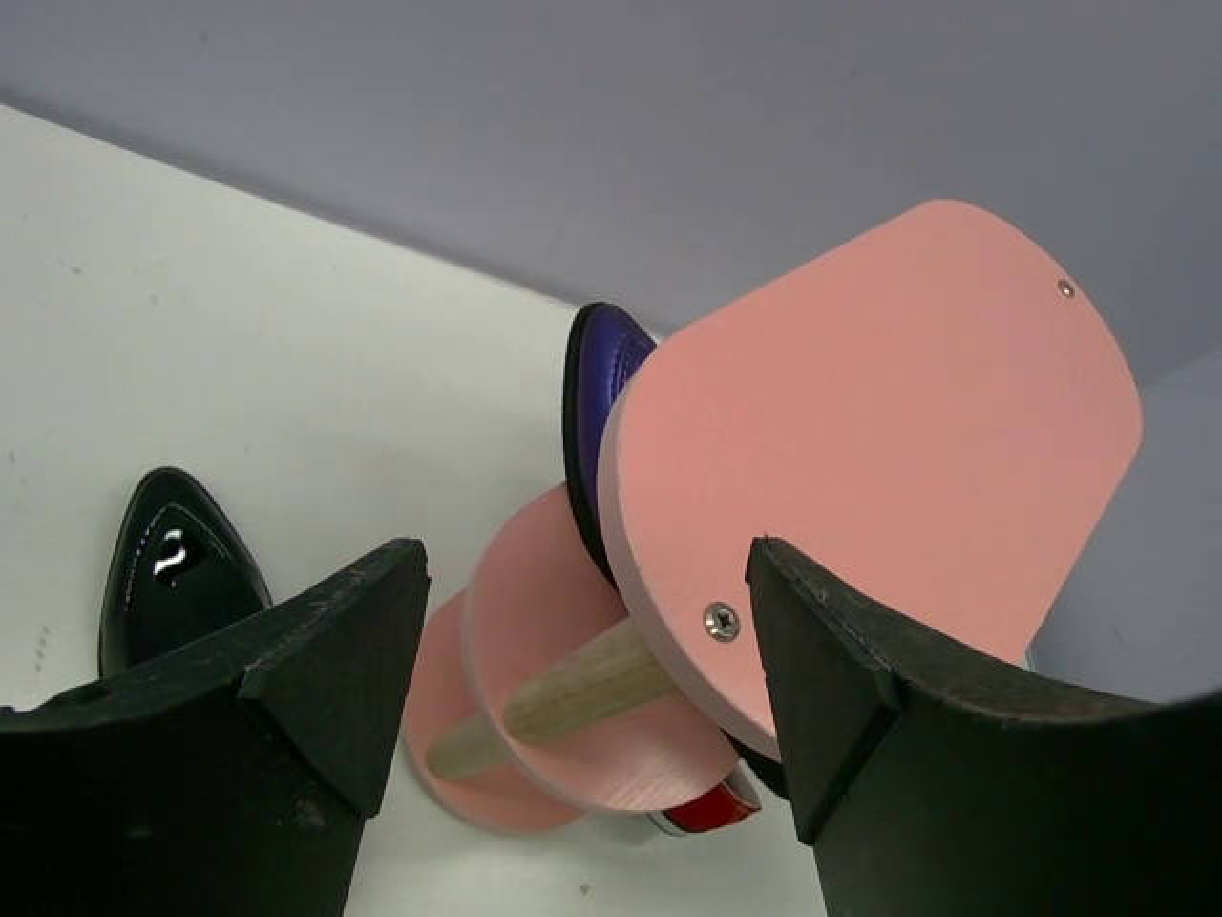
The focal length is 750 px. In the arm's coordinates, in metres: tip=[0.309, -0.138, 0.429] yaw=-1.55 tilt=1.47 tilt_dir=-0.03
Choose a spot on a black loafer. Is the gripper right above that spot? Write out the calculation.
Black loafer: at (184, 581)
Going straight down, the gripper lands at: (310, 813)
Gap right in the picture ≈ -0.103 m
Gap up in the picture ≈ 0.115 m
Picture right, in the arm's axes = (cos(yaw), sin(yaw)) = (cos(-1.55), sin(-1.55)) = (0.021, -1.000)
Picture up, in the arm's axes = (-sin(yaw), cos(yaw)) = (1.000, 0.021)
Move = gap right × picture right + gap up × picture up = -0.103 × (0.021, -1.000) + 0.115 × (1.000, 0.021) = (0.113, 0.105) m
Goal = tip + move = (0.309, -0.138) + (0.113, 0.105) = (0.422, -0.033) m
Distance to move = √(0.113² + 0.105²) = 0.154 m
Lined up (within 0.02 m)? 0.154 ≥ 0.02, so no
